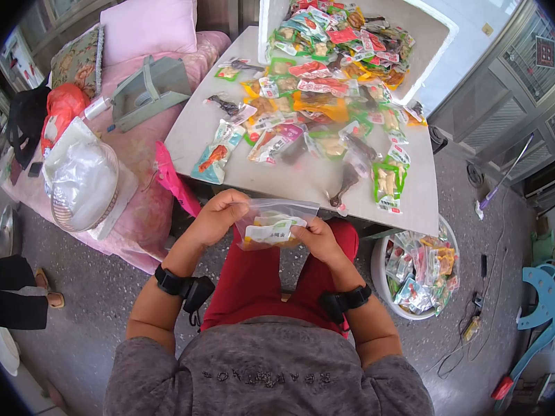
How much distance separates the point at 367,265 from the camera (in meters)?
0.888

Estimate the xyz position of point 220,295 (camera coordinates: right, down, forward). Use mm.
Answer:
(-134, 204, 451)

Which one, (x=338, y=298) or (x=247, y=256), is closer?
(x=338, y=298)

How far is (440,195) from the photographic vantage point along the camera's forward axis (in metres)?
1.036

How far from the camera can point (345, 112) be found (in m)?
0.526

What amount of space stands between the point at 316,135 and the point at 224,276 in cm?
41.0

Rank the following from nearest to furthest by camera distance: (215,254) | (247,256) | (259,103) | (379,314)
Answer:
(379,314), (247,256), (259,103), (215,254)

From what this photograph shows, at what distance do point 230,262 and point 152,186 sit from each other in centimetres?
32.7

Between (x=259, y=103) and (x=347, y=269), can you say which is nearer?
(x=347, y=269)

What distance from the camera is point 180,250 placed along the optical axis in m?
0.295

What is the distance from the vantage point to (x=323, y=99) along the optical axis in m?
0.506

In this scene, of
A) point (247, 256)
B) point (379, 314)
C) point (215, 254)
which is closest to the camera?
point (379, 314)

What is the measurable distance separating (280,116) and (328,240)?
326mm

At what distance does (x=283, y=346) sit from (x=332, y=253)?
0.184 meters

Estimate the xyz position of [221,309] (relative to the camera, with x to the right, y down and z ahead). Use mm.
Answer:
(-131, 234, 438)

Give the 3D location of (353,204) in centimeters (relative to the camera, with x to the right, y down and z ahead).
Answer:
(17.3, -0.8, 46.6)

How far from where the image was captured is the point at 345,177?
48.1 cm

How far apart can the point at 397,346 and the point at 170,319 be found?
408mm

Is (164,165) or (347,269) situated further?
(164,165)

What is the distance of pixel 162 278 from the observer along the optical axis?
0.932ft

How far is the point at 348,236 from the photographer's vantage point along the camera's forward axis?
0.515 metres

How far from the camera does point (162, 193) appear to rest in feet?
1.940

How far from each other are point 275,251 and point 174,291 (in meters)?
0.254
